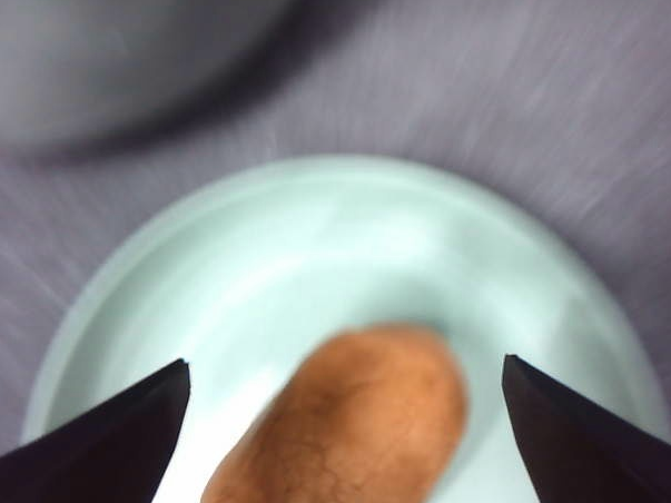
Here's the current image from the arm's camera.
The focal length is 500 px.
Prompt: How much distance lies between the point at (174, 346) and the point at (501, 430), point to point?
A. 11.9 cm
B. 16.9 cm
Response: A.

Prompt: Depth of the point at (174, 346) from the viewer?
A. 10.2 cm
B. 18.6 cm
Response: B.

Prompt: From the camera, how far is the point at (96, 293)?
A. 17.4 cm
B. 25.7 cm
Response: A.

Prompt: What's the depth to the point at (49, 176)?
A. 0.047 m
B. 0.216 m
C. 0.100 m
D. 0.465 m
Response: B.

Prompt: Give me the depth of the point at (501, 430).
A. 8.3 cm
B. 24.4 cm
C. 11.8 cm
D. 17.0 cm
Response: D.

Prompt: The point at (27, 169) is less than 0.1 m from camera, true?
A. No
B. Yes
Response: A.

